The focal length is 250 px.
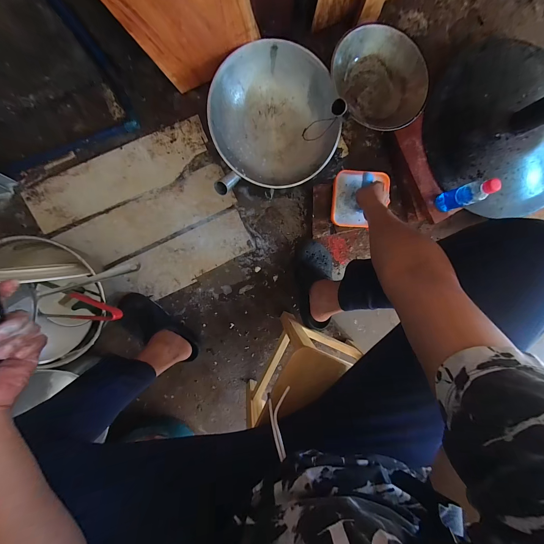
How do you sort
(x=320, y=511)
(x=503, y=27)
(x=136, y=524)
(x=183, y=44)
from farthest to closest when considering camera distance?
(x=503, y=27) → (x=183, y=44) → (x=136, y=524) → (x=320, y=511)

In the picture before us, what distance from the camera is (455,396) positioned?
204 mm

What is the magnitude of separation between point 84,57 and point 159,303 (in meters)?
0.65

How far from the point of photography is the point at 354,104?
2.204ft

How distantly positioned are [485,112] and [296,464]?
3.148ft

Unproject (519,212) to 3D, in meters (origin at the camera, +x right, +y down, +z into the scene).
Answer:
(0.711, -0.172, 0.712)

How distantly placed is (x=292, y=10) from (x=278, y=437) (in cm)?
92.9

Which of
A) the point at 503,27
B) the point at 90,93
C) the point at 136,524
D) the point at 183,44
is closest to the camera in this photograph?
the point at 136,524

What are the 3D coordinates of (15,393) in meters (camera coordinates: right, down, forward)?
(-0.296, 0.140, 0.286)

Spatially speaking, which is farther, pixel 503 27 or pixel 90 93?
pixel 503 27

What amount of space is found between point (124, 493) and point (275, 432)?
24.9 centimetres

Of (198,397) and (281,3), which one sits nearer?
(281,3)

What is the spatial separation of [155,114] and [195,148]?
0.14m

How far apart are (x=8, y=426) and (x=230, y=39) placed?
79.2 cm

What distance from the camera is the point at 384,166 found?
762 millimetres

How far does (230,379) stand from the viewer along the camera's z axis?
2.665 ft

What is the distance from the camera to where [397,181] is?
756 mm

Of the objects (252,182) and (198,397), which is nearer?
(252,182)

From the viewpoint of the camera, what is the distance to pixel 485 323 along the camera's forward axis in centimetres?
25.1

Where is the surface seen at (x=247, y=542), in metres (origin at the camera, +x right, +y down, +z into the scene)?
(-0.027, 0.290, 0.266)

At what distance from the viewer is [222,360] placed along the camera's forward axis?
2.637ft

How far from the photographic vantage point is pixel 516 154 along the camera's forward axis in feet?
2.21

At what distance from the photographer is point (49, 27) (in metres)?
0.51
